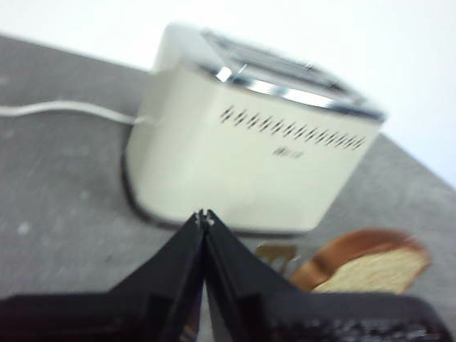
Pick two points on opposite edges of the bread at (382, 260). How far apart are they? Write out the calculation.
True span ≈ 8.0 cm
Opposite edges: (311, 259), (429, 261)
Apparent span = √((429 - 311)² + (261 - 259)²) = 118 px
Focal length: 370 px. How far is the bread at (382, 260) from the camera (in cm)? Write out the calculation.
Depth = focal length · true span / apparent span = 370 · 8.0 / 118 = 25.1 cm
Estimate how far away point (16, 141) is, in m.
0.424
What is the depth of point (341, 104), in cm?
34.9
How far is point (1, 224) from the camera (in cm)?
31.9
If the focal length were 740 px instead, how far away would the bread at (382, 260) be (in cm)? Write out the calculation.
Depth = focal length · true span / apparent span = 740 · 8.0 / 118 = 50.2 cm
